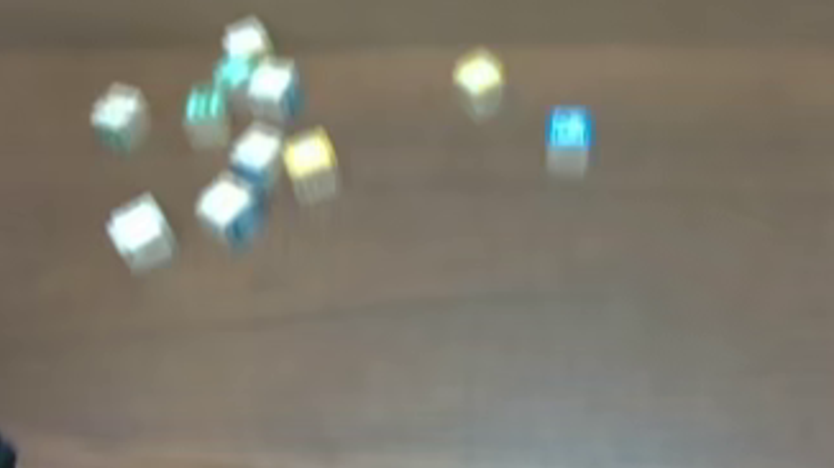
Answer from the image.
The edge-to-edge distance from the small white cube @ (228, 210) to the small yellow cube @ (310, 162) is 1.0 in.
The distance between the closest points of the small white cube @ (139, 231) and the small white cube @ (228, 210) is 0.8 in.
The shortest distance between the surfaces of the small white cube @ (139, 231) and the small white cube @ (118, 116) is 2.4 in.
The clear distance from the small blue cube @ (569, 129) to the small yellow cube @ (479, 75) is 1.7 in.
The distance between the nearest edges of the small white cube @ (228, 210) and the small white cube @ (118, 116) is 4.6 in.
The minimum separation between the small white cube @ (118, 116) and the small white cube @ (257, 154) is 3.4 in.
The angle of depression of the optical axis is 51 deg.
